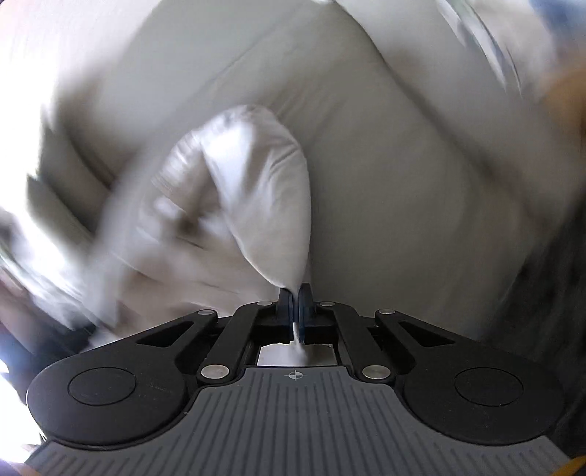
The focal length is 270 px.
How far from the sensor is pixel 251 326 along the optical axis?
0.266 feet

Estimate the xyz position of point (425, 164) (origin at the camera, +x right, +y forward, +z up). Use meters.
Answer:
(0.102, 0.201, 0.057)

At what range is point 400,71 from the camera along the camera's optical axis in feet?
0.82

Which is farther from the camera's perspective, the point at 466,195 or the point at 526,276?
the point at 466,195

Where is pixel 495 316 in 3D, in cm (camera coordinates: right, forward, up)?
(12.8, 13.9, -5.3)

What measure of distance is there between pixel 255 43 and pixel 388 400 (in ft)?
2.17

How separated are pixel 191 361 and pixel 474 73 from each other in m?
0.29

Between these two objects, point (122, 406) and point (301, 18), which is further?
point (301, 18)

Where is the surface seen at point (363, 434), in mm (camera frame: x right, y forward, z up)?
(12, 39, -36)

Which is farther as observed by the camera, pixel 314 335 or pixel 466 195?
pixel 466 195

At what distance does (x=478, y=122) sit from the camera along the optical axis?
0.599 feet

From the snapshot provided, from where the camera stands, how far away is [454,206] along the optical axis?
0.580 feet

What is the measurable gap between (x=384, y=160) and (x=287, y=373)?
8.07 inches

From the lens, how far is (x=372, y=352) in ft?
0.21

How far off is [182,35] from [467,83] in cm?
62.8

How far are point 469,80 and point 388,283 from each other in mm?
205

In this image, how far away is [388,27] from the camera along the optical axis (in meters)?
0.27

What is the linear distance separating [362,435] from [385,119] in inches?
10.22

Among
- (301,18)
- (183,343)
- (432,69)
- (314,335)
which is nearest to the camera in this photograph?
(183,343)

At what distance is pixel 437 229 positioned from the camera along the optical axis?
0.582 feet

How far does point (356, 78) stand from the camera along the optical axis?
0.29m

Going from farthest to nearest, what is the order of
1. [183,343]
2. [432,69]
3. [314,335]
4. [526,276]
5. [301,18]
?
[301,18] → [432,69] → [526,276] → [314,335] → [183,343]

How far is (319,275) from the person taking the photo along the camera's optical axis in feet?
0.67
